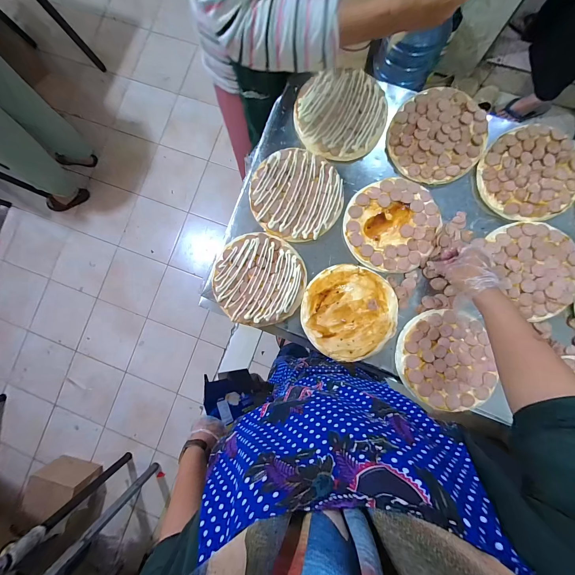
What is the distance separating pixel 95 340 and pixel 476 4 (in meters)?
2.43

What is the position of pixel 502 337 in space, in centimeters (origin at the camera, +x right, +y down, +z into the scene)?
(33.0, 7.7, 41.1)

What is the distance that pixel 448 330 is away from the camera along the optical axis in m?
0.55

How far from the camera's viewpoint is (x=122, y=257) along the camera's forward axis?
1.52m

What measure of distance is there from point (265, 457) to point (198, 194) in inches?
60.53

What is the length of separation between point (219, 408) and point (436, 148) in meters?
0.79

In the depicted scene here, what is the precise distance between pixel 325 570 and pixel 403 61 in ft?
5.38

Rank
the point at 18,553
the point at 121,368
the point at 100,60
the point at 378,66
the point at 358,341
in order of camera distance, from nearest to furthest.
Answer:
the point at 358,341 < the point at 18,553 < the point at 378,66 < the point at 121,368 < the point at 100,60

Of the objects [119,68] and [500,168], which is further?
[119,68]

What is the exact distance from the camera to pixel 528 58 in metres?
1.29

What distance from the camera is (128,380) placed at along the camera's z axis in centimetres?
146.9

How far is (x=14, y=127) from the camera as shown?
122.3 centimetres

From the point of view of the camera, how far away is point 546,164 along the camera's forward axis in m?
0.55

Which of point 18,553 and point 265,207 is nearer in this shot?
point 265,207

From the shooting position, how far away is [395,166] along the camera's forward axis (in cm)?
59.6

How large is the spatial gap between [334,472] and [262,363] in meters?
1.23

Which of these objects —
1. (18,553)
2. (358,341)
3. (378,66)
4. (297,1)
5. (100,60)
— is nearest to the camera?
(297,1)

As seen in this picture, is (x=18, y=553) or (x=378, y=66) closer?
(x=18, y=553)

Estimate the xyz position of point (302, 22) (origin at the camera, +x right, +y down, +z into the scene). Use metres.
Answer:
(0.021, -0.367, 0.371)

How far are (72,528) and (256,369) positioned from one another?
117.2 cm

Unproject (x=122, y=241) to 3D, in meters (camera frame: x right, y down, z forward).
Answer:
(-0.946, -0.264, 1.536)

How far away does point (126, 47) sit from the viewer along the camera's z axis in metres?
1.64

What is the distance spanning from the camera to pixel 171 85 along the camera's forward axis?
1.76 metres
